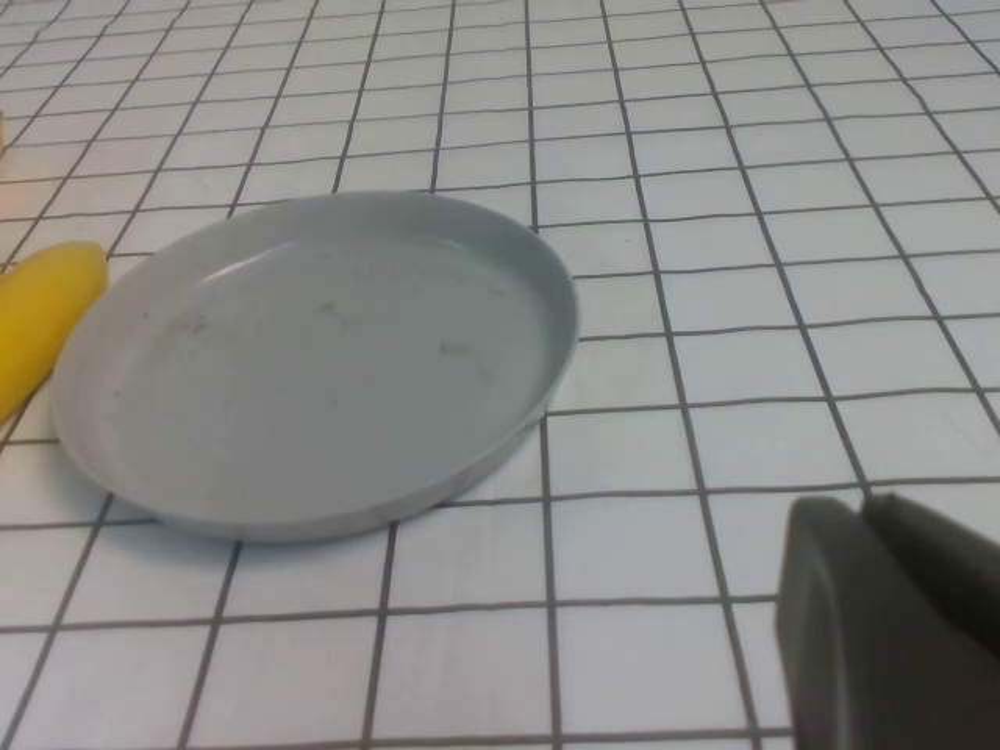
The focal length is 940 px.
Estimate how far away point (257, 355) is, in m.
0.343
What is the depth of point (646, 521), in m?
0.275
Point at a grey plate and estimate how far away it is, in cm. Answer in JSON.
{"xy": [313, 360], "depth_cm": 33.9}
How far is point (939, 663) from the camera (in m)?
0.078
